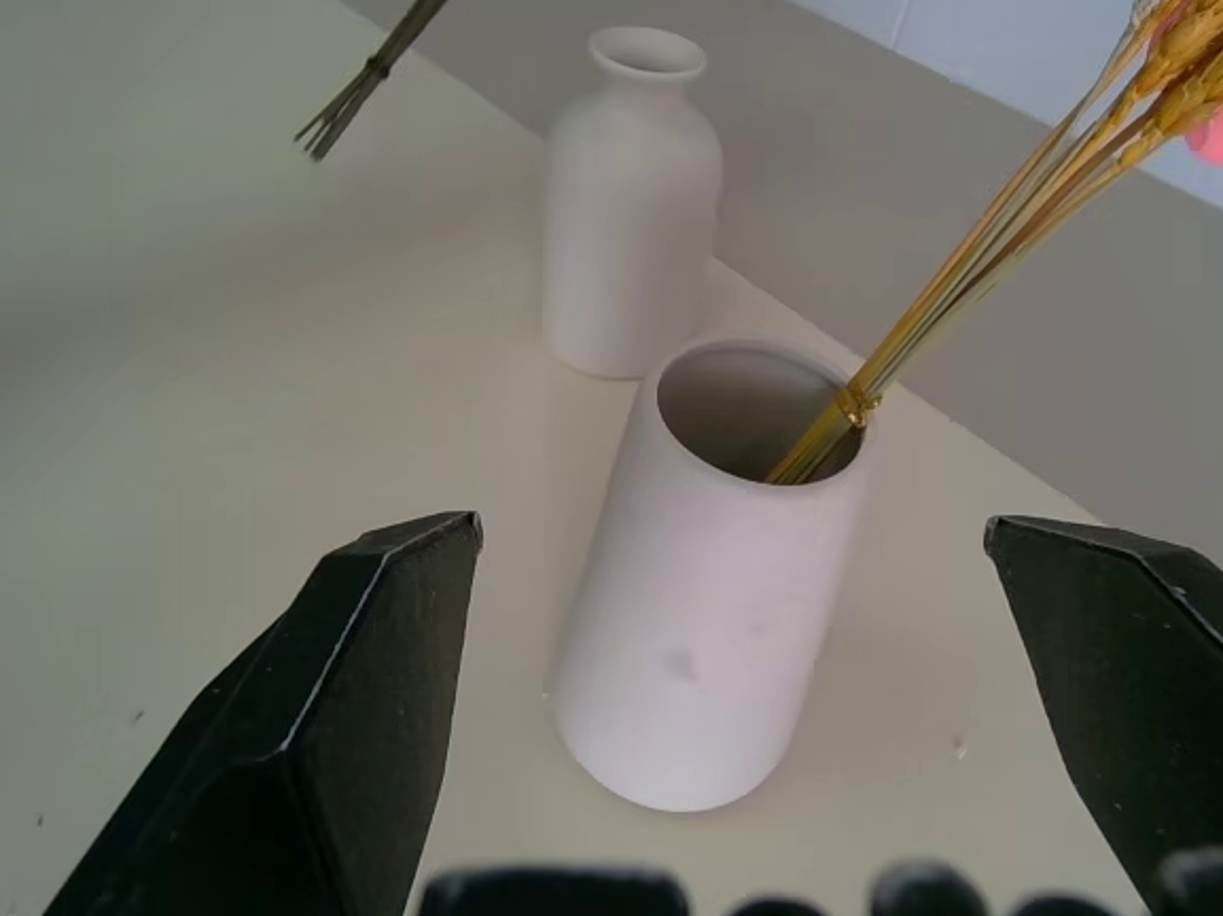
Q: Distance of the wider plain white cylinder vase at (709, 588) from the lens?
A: 7.7 in
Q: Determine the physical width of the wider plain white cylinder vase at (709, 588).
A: 2.5 in
